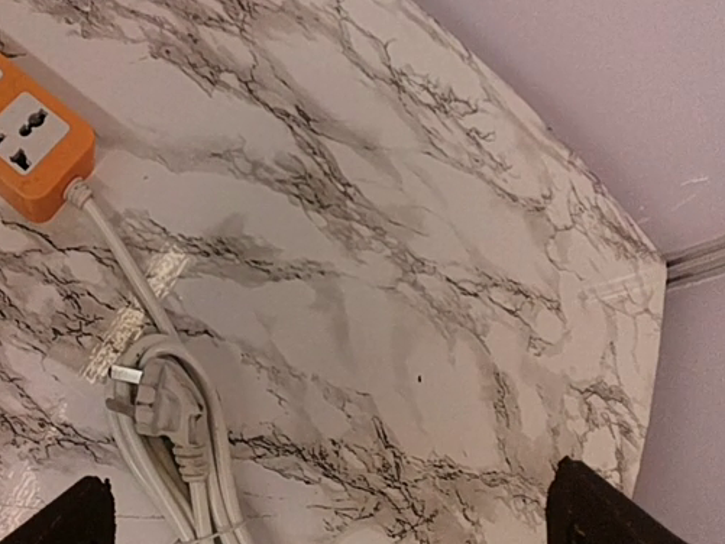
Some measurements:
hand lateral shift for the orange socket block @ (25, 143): 5.4 in left
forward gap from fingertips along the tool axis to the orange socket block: 5.6 in
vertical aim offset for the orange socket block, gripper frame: 1.8 in up
